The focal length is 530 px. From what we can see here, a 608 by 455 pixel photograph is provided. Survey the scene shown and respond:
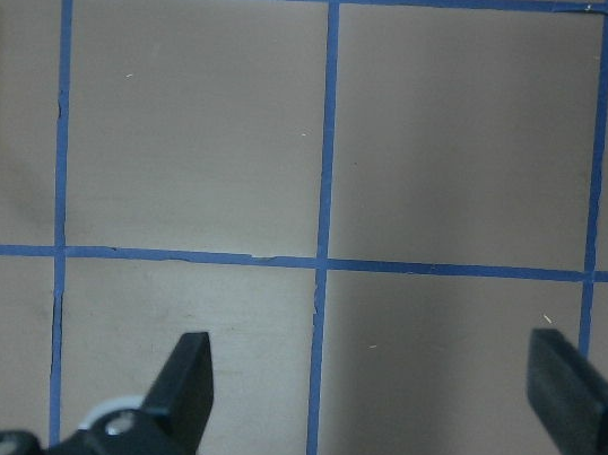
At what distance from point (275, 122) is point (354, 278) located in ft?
0.511

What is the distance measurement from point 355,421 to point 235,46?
0.353 meters

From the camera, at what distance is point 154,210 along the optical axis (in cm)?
48.3

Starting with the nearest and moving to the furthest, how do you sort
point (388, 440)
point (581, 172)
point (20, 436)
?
point (20, 436)
point (581, 172)
point (388, 440)

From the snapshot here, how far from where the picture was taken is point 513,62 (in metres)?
0.450

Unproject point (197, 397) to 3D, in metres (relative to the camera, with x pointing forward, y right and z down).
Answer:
(0.131, -0.026, 0.042)

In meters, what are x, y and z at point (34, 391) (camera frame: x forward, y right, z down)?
(0.502, -0.248, 0.151)

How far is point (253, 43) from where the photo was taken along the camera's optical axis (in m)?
0.466

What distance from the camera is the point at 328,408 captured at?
483mm

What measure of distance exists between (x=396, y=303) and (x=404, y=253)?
45mm

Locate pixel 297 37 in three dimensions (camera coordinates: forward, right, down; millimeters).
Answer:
(463, -5, -167)

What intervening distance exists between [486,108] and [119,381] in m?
0.412

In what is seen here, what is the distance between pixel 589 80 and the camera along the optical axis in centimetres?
44.6

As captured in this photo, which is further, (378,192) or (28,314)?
(28,314)

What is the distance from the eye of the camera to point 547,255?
459 mm

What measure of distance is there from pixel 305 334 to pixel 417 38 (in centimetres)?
28.1

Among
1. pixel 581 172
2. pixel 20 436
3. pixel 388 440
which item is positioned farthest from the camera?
pixel 388 440

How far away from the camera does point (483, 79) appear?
45.3 centimetres

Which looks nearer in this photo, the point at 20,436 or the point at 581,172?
the point at 20,436

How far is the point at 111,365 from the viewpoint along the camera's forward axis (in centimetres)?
49.5

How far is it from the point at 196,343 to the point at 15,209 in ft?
1.402

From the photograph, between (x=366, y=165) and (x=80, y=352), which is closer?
(x=366, y=165)

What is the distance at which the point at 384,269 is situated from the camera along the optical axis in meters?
0.471
